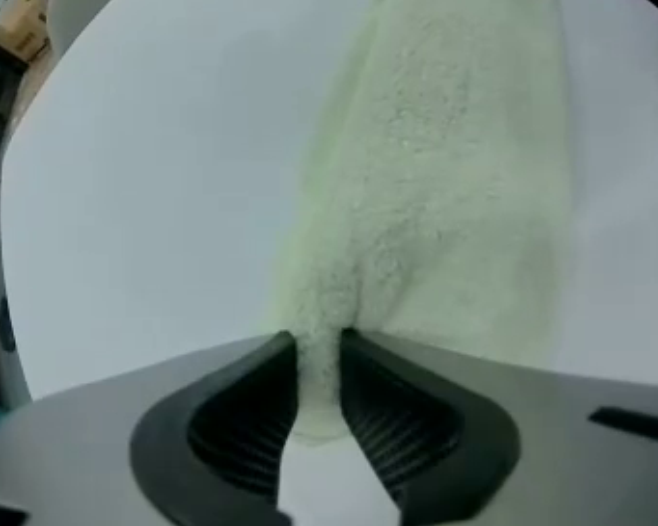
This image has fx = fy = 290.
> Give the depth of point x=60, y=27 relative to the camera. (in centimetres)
31.2 centimetres
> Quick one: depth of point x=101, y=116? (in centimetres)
21.3 centimetres
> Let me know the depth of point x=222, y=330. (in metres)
0.170 metres
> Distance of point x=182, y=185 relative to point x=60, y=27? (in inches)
23.2 inches
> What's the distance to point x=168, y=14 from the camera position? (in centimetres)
20.2 centimetres
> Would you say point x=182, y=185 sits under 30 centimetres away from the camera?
Yes
